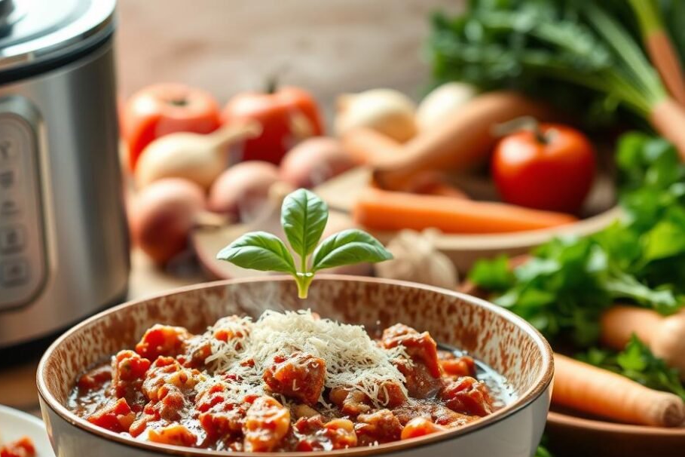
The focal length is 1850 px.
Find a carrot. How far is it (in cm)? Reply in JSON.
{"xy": [447, 213], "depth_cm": 116.9}
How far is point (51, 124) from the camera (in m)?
0.99
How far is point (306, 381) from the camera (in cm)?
73.7
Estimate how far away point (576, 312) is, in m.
0.97
